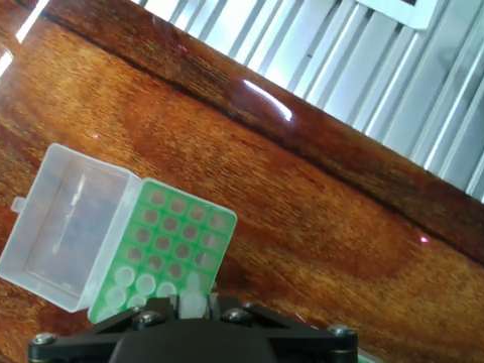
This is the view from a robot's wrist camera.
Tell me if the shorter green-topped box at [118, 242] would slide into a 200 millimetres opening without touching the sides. yep
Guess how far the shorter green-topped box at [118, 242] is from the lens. 14.8 inches
